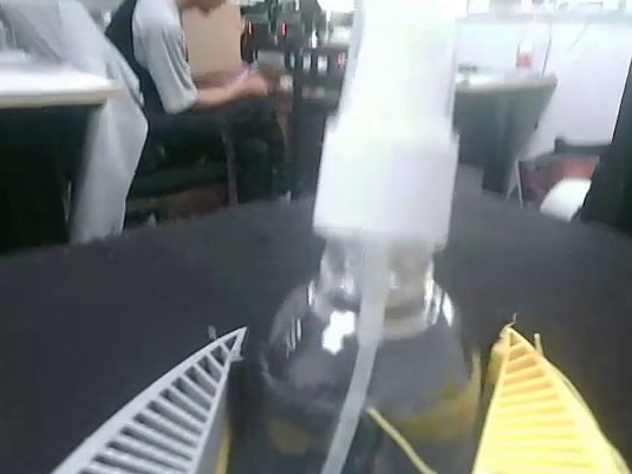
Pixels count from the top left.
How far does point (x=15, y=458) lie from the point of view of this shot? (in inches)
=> 7.3in from the camera.
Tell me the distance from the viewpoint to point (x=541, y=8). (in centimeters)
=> Estimated at 217.1cm.
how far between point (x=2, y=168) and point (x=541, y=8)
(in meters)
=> 2.017m
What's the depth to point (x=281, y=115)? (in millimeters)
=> That's 1966mm.
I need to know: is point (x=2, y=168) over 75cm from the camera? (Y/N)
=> Y
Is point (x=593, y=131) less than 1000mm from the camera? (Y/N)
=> N
